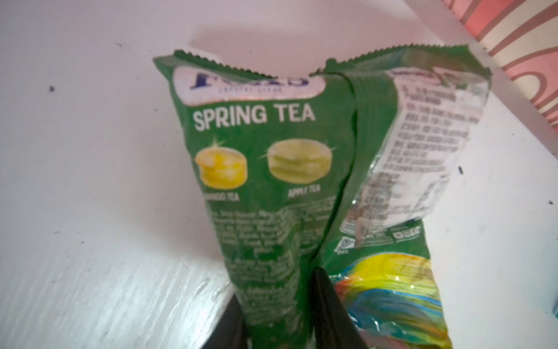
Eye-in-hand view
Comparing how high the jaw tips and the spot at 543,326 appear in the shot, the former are higher.
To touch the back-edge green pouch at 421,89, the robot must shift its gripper 45 mm to the right, 82 mm up and 3 mm forward.
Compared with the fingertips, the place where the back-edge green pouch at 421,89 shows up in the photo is higher.
